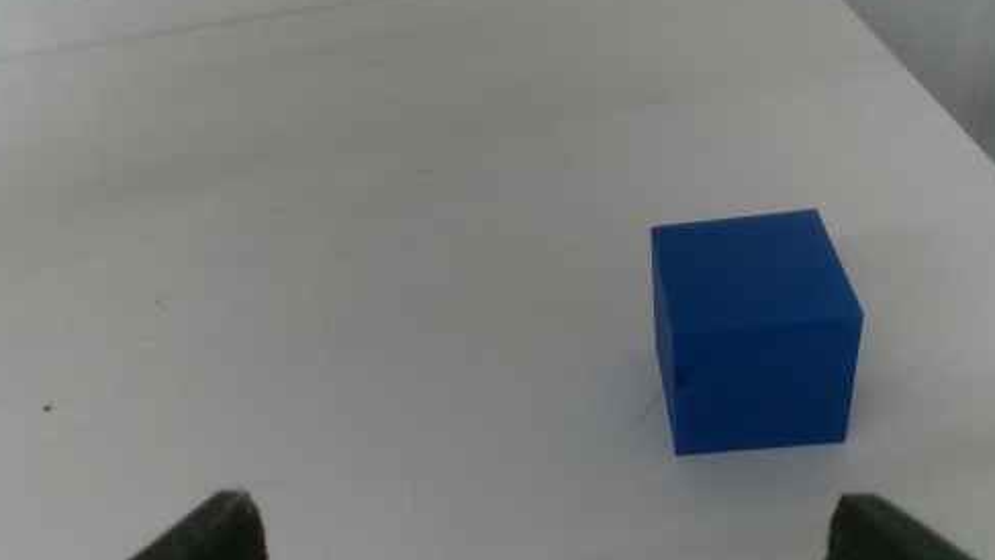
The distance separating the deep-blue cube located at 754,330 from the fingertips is 5.7 in.
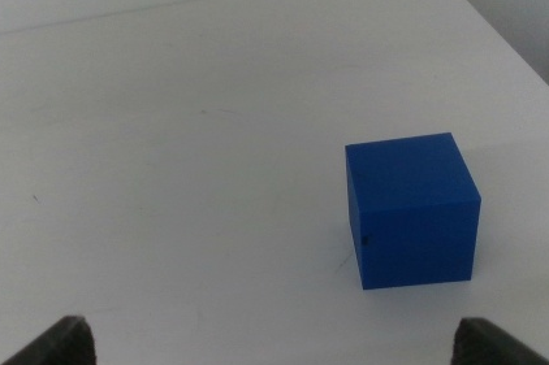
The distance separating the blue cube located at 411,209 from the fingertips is 5.7 in.
